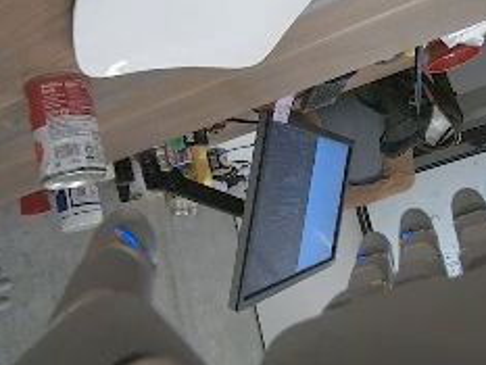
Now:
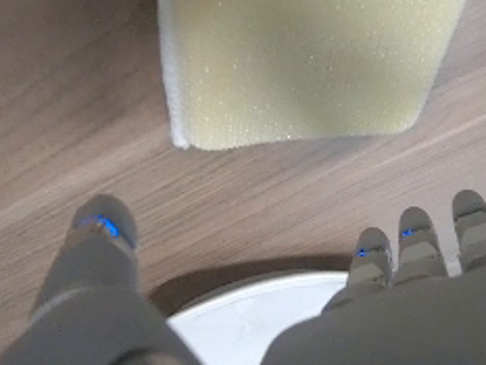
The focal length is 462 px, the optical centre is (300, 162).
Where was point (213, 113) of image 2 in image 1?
out of view
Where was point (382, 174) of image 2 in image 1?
out of view
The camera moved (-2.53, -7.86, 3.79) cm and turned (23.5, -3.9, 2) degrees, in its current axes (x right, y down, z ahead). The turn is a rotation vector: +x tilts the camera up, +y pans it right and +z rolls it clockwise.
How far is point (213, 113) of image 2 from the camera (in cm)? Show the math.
Match in image 1: out of view, so can't triangulate
Depth by eye: about 17.1 cm
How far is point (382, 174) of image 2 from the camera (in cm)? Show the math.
Match in image 1: out of view, so can't triangulate
Depth by eye: about 28.1 cm
